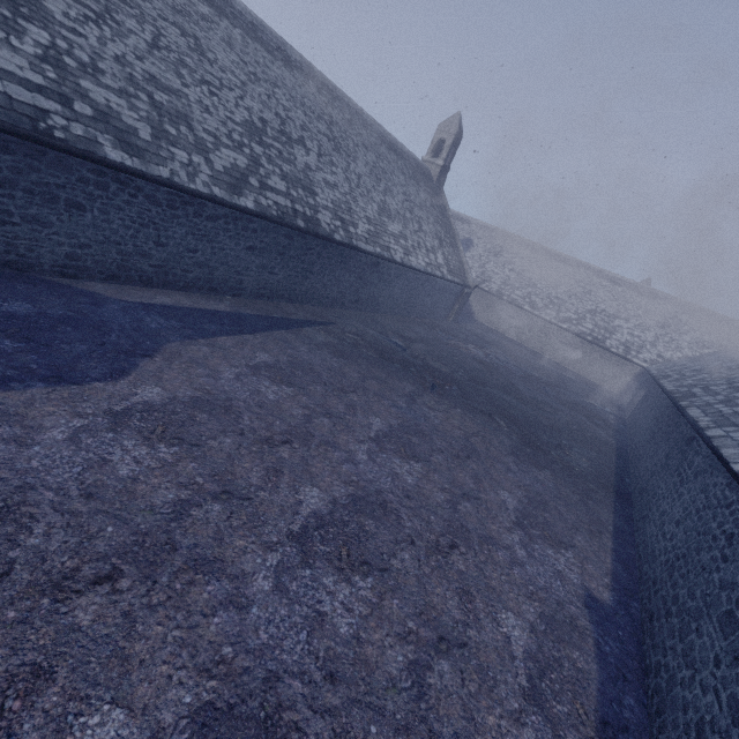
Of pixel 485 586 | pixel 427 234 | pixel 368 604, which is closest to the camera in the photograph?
pixel 368 604

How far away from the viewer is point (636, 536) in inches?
351

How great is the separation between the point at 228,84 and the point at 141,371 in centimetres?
1075

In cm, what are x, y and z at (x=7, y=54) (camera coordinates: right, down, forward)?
(-688, -598, 703)

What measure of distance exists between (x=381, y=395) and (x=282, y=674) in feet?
23.7

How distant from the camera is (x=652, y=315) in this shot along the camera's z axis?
31906 millimetres

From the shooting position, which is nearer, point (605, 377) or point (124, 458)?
point (124, 458)

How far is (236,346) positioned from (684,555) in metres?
9.99

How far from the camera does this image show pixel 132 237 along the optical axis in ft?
30.6

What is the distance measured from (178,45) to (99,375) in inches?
423

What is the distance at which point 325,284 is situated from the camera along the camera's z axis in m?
15.7

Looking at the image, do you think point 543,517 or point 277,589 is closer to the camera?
point 277,589

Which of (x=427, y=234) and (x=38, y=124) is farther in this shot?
(x=427, y=234)

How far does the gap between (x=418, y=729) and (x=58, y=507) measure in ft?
14.3

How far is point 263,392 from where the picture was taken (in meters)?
7.89

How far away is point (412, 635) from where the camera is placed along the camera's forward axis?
173 inches

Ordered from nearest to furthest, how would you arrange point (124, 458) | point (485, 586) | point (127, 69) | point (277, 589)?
point (277, 589) < point (124, 458) < point (485, 586) < point (127, 69)

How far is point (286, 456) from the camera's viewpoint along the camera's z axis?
6.32 metres

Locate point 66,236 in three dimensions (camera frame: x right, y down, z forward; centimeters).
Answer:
(-684, -301, 834)

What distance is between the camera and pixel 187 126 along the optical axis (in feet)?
33.3

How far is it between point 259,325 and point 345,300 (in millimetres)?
6770

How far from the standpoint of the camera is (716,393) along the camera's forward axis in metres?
12.9

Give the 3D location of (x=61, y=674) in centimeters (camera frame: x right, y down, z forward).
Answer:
(-241, 239, 289)
